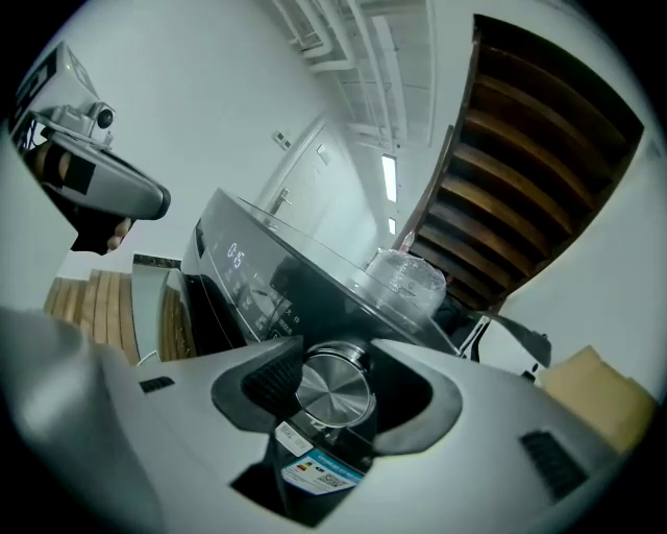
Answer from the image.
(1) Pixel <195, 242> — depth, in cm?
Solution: 28.2
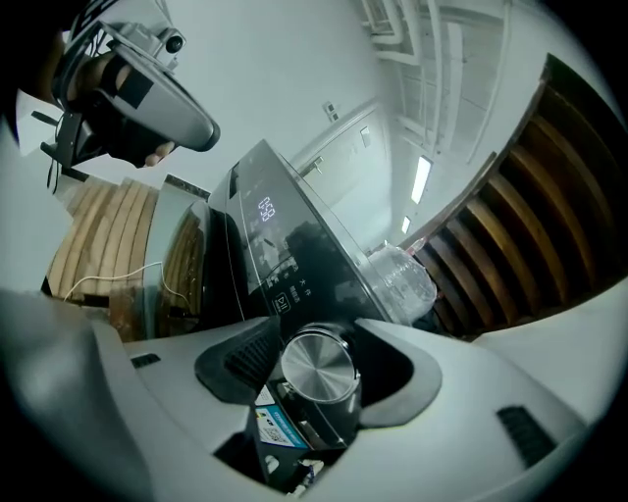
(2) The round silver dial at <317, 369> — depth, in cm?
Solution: 9.0
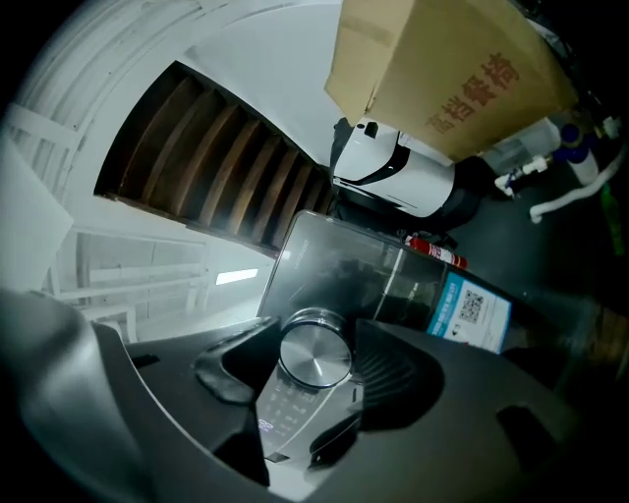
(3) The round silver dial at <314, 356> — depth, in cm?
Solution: 9.0
